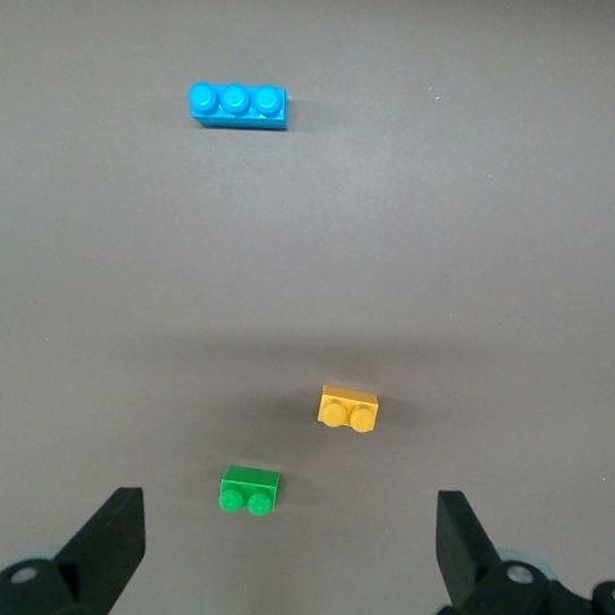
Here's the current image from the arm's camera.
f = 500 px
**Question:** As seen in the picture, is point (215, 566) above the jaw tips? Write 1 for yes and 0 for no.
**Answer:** 0

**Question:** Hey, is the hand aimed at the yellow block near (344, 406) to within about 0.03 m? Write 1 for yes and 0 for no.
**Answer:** 0

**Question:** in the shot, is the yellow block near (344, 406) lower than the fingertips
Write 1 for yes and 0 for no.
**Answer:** 0

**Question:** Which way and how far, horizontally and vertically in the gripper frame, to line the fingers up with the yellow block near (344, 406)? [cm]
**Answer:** right 3.1 cm, down 7.2 cm

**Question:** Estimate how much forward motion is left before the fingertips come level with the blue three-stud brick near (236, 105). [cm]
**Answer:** 34.3 cm

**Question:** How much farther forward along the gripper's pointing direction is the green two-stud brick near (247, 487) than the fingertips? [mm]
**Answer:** 376 mm

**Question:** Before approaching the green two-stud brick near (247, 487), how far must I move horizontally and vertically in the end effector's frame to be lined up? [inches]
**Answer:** left 3.0 in, down 6.5 in

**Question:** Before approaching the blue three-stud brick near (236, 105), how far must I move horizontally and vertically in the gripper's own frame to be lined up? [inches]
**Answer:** left 3.0 in, up 9.3 in

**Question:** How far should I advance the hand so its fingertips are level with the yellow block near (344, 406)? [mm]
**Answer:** 369 mm

